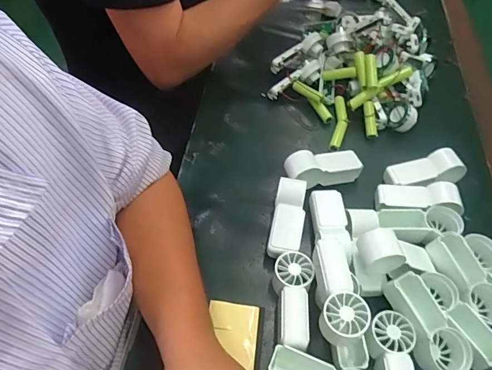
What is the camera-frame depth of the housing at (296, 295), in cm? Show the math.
Opposite edges: (296, 251), (289, 346)
Physical span across the view ~ 9.3 cm
Span in pixels = sqrt((296 - 289)**2 + (346 - 251)**2) = 95 px
Focal length ~ 400 px
Depth = focal length * physical span / span in pixels = 400 * 9.3 / 95 = 39.2 cm
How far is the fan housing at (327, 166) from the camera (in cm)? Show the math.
Opposite edges: (284, 168), (363, 168)
Physical span across the view ~ 9.6 cm
Span in pixels = 363 - 284 = 79 px
Depth = focal length * physical span / span in pixels = 400 * 9.6 / 79 = 48.6 cm
